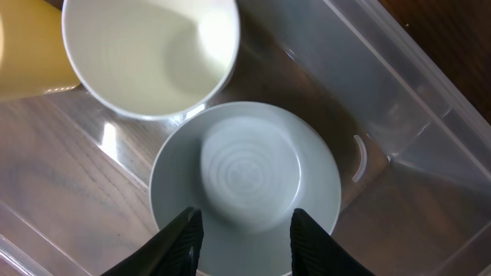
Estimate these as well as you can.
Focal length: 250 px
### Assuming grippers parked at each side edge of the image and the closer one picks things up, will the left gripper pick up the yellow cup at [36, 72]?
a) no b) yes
b

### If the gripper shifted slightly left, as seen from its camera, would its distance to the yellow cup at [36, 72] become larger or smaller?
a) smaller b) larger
a

